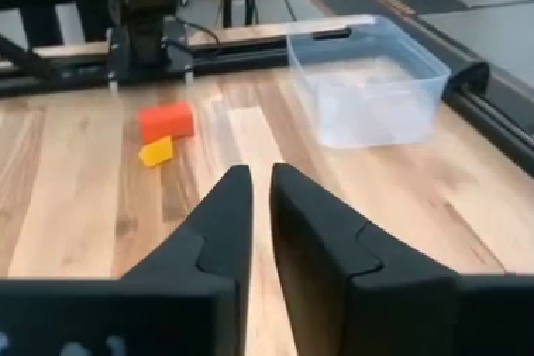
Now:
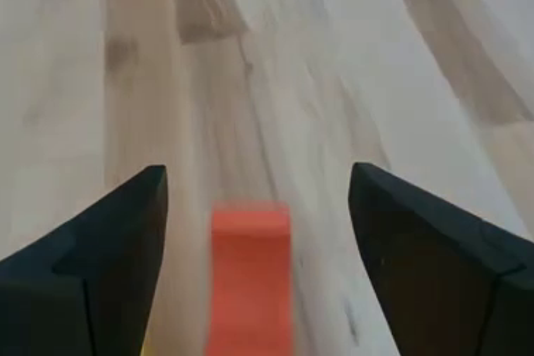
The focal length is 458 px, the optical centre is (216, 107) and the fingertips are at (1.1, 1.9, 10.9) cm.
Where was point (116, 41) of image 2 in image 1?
[123, 218]
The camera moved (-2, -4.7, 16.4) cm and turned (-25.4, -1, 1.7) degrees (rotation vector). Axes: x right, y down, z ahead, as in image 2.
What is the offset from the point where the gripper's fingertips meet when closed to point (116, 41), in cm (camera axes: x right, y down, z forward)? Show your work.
In image 1: (123, 218)
Lens distortion: small, but the shift is too small to rely on once the turn is undone
Estimated depth ≈ 26.4 cm
Right of the camera = (x - centre x) × depth / focal length = (116 - 216) × 26.4 / 458 = -5.8 cm
Down from the camera = (y - centre y) × depth / focal length = (41 - 107) × 26.4 / 458 = -3.8 cm
From the fingertips = (right, down, depth) - fingertips = (-5.8, -3.8, 26.4) - (1.1, 1.9, 10.9) = (-6.9, -5.7, 15.5) cm
Between the fingers? no
